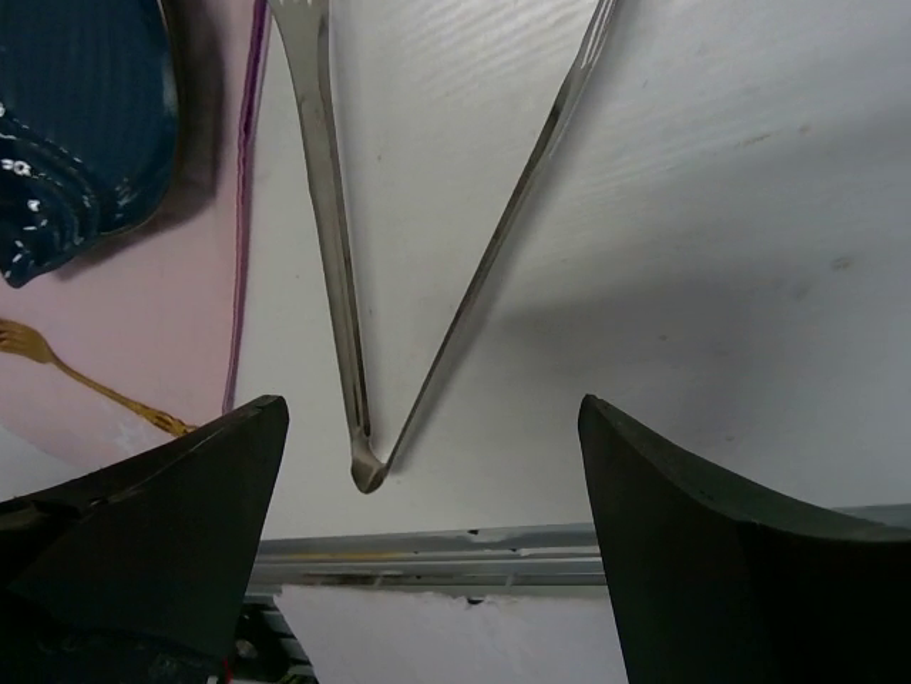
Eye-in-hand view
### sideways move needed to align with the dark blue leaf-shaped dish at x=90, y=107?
Left: 16 centimeters

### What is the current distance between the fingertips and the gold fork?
36 centimeters

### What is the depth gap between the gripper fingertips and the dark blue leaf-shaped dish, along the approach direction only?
15 centimeters

